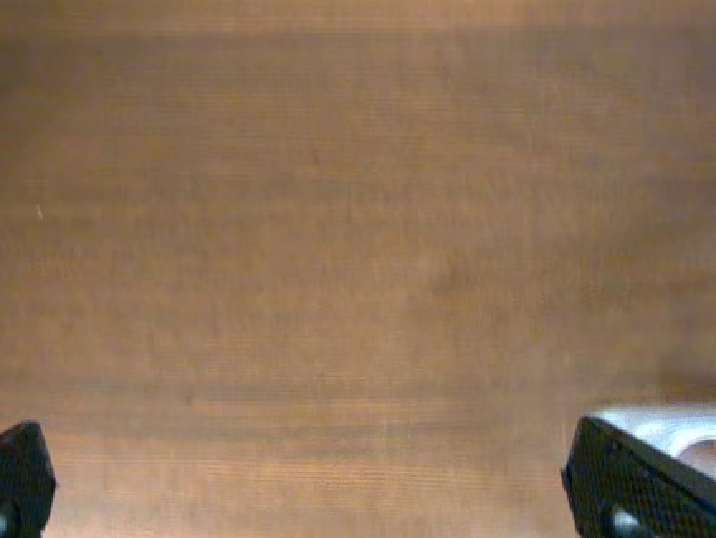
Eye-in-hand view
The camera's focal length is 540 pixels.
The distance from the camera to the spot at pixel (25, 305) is 13.1 inches.
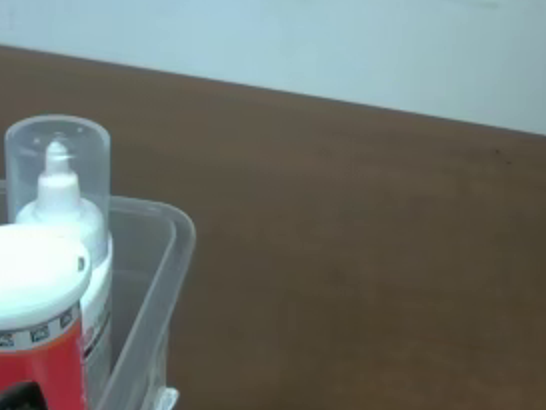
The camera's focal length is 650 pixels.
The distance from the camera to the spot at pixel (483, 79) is 22.7 inches.
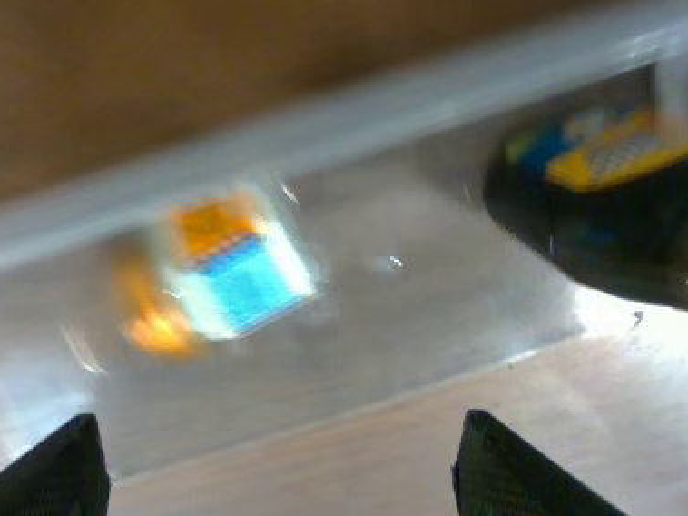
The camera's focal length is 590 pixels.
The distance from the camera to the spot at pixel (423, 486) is 9.5 inches.
